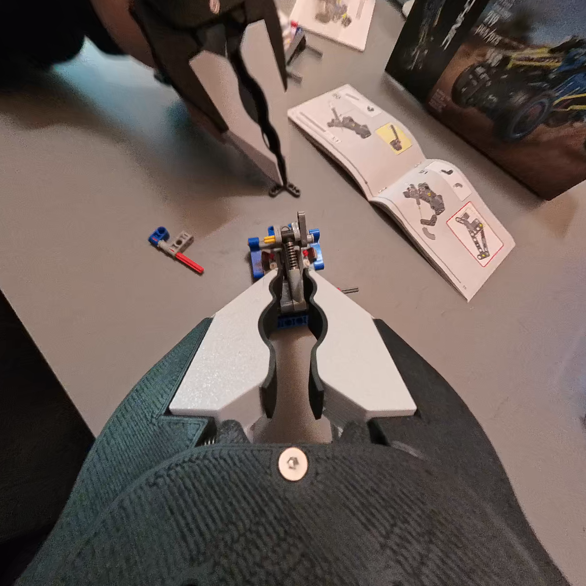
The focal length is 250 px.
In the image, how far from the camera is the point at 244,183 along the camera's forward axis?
22.8 cm

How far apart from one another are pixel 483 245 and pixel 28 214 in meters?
0.401

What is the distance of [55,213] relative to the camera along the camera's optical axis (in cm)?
18.8

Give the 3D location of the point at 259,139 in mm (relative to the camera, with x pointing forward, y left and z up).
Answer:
(194, 26, 121)

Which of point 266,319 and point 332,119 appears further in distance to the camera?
point 332,119

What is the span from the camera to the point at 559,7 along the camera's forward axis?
0.201m

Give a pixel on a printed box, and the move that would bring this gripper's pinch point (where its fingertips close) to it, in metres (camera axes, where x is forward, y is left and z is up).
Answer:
(494, 88), offset (0.103, -0.210, 0.198)

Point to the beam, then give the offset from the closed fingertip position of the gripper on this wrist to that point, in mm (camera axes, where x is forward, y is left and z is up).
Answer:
(293, 190), offset (80, 0, 83)

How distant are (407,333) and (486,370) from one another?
7.5cm

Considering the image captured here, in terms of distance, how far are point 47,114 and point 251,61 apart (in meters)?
0.188

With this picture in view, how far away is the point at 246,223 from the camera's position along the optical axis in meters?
0.216

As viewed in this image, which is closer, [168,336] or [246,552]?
[246,552]

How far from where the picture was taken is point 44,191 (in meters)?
0.192

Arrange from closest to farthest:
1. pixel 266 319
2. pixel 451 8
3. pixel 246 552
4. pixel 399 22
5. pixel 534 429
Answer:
1. pixel 246 552
2. pixel 266 319
3. pixel 534 429
4. pixel 451 8
5. pixel 399 22

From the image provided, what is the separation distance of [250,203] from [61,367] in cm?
18.2

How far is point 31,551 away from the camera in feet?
0.426

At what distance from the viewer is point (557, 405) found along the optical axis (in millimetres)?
213

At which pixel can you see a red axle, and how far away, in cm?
[190, 263], 18.8 cm

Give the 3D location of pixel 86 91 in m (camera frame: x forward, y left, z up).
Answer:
(0.228, 0.191, 0.187)

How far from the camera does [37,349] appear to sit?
0.161 m
